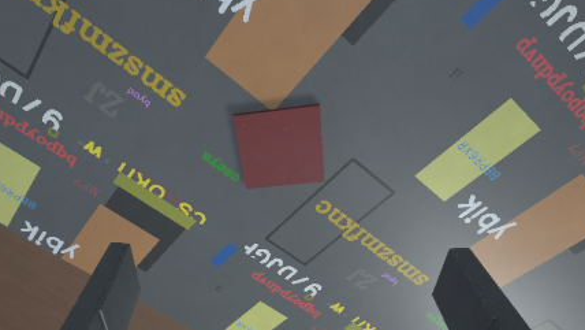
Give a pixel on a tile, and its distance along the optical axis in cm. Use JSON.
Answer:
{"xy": [280, 145], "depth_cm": 20.8}

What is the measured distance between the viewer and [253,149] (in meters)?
0.208

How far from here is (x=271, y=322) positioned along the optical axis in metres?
0.281

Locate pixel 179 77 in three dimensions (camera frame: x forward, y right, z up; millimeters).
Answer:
(190, -59, 45)

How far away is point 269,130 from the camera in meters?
0.203

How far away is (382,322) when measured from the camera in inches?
11.17

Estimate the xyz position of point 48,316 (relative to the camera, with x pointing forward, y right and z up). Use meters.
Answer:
(0.523, -0.376, -0.234)

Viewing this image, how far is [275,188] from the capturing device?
22.4cm

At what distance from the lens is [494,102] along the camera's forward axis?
8.08 inches

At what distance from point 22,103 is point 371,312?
0.266m

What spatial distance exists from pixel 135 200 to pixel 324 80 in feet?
0.444

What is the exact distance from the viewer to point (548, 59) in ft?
0.644

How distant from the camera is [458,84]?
0.655ft
